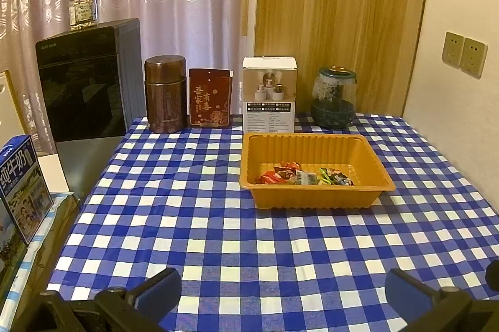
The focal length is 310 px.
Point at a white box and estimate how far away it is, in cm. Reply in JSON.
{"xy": [267, 108], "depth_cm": 77.9}
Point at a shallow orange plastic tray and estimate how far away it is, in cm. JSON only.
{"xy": [349, 153], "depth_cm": 70.6}
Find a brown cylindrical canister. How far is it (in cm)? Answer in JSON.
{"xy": [165, 71], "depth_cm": 70.4}
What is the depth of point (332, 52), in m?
0.848
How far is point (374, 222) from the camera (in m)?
0.558
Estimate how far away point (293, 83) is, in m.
0.741
